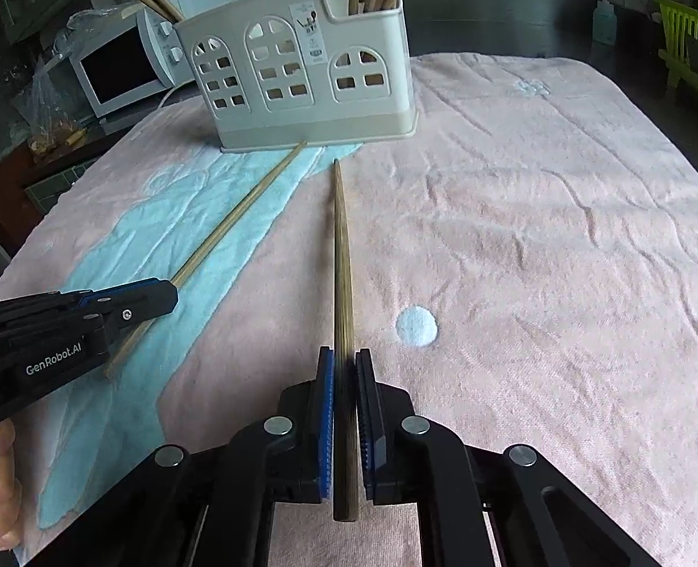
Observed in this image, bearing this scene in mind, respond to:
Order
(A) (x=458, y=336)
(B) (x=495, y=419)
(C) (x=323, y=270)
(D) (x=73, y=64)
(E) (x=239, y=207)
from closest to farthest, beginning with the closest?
(B) (x=495, y=419), (A) (x=458, y=336), (C) (x=323, y=270), (E) (x=239, y=207), (D) (x=73, y=64)

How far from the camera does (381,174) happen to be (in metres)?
0.237

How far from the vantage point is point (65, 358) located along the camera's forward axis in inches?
3.51

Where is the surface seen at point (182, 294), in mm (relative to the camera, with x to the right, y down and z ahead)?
(-103, 7, 200)

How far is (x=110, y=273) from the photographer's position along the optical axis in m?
0.230

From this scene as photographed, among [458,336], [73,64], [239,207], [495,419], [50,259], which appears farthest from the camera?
[73,64]

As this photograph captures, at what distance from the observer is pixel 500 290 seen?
6.24 inches

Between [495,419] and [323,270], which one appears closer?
[495,419]

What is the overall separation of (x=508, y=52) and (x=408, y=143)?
0.872m

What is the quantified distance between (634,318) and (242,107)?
327 mm

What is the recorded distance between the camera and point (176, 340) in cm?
17.8

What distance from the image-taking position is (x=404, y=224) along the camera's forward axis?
199mm

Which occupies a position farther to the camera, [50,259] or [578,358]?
[50,259]

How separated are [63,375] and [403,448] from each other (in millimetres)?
112

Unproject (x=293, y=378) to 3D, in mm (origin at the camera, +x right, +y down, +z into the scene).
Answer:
(-25, 43, 152)

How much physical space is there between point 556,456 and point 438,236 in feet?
0.418

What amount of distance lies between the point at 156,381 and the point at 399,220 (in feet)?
0.540

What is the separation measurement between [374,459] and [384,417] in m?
0.016

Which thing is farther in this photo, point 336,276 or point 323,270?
point 323,270

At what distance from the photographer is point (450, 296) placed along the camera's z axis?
16.3 centimetres

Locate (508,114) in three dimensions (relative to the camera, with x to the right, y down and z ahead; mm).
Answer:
(149, -154, 273)

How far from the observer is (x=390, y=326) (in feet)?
0.524

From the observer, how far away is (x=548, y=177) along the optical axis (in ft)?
0.665
